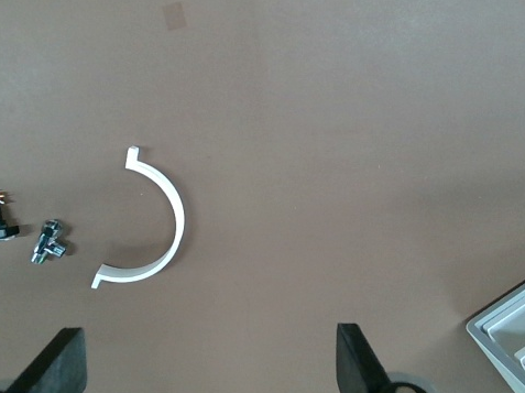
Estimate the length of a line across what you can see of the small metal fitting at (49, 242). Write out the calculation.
True size ≈ 3.6 cm
Edges: (39, 239), (66, 249)
Size in pixels = √((66 - 39)² + (249 - 239)²) = 29 px
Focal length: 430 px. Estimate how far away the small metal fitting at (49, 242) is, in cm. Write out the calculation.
Depth = focal length · true size / size in pixels = 430 · 3.6 / 29 = 53.4 cm
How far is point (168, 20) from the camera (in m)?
0.510
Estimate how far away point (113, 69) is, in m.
0.521
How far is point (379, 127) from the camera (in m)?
0.535
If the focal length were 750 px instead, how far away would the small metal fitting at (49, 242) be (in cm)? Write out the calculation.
Depth = focal length · true size / size in pixels = 750 · 3.6 / 29 = 93.1 cm
